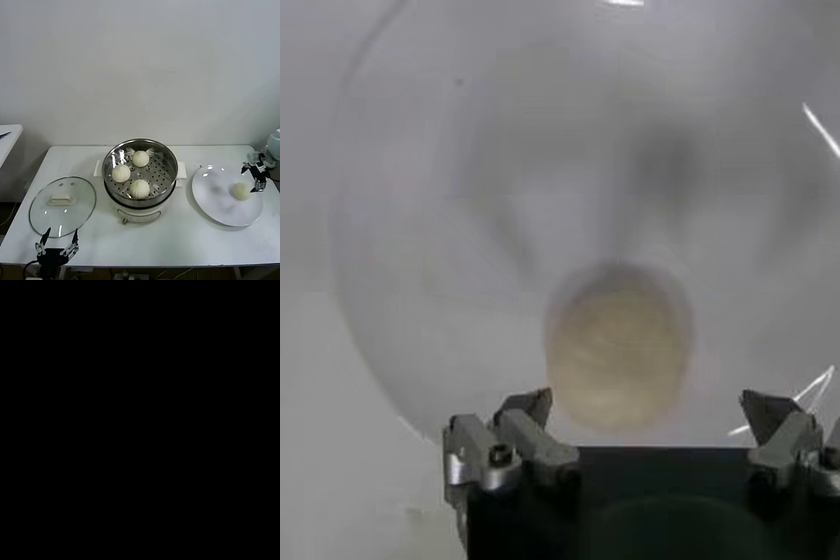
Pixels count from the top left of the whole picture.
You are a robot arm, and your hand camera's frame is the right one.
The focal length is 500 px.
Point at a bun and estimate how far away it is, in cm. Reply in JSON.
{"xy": [620, 344], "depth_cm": 29.5}
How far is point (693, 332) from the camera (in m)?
0.304
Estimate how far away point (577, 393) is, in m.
0.294
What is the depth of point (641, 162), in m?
0.288
